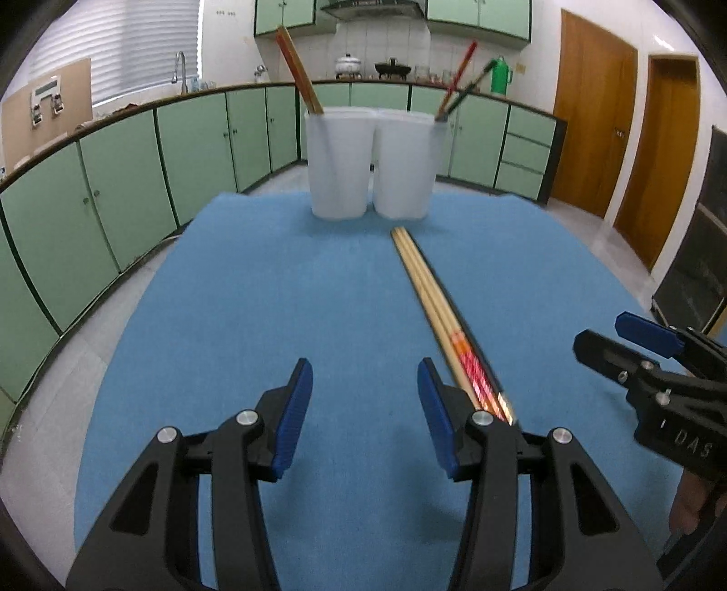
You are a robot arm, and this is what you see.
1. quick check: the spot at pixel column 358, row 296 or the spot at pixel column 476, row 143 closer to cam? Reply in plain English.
Going with the spot at pixel column 358, row 296.
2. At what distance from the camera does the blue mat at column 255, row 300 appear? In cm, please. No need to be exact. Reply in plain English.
Roughly 21 centimetres.
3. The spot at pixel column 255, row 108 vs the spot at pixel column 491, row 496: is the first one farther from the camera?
Yes.
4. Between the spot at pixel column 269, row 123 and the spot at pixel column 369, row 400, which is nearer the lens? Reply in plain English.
Pretty sure it's the spot at pixel column 369, row 400.
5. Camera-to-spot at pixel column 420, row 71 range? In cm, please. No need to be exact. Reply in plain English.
Its depth is about 157 centimetres.
